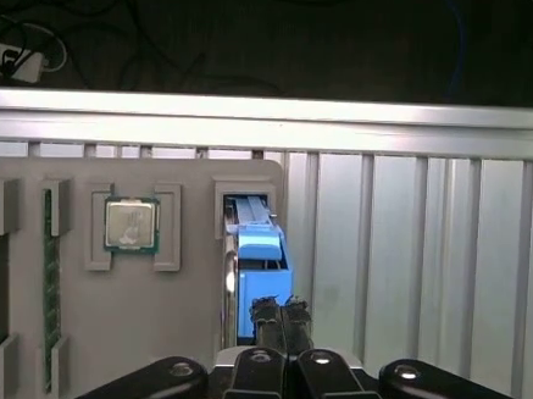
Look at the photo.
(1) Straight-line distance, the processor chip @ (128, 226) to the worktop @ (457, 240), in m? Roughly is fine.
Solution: About 0.23 metres
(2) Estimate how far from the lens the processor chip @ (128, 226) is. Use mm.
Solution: About 321 millimetres
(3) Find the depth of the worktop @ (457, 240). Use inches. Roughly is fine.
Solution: About 14 inches
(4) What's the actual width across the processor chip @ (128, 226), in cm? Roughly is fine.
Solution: About 4 centimetres
